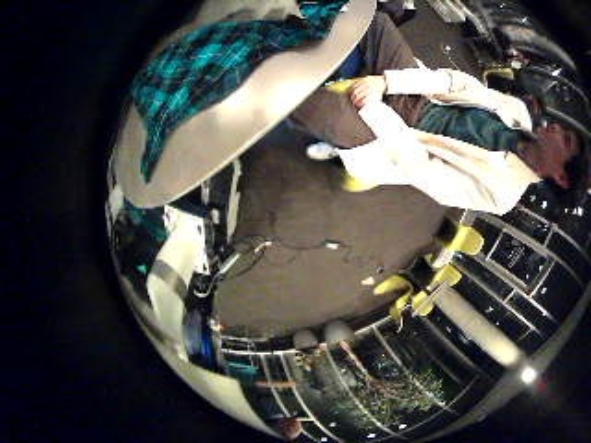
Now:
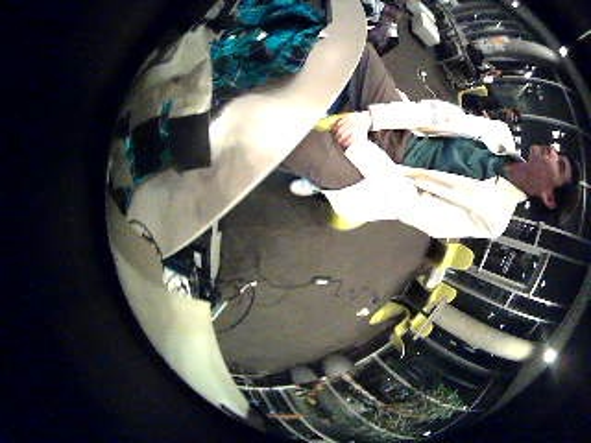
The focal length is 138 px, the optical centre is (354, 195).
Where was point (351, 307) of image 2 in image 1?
[358, 274]
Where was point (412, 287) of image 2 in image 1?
[419, 263]
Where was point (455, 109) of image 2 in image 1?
[471, 80]
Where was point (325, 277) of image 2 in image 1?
[336, 242]
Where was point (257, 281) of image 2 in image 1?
[271, 240]
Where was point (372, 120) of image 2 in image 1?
[387, 84]
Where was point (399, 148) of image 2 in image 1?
[414, 113]
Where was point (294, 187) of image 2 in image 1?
[311, 151]
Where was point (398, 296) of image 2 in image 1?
[403, 270]
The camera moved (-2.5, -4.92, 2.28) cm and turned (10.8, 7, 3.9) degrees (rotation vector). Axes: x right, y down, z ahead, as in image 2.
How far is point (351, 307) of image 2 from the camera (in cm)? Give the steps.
Match in image 1: (358, 274)
Lens distortion: too large to triangulate
Estimated depth: about 141.6 cm
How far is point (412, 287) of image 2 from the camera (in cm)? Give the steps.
Match in image 1: (419, 263)
Lens distortion: too large to triangulate
Estimated depth: about 229.2 cm
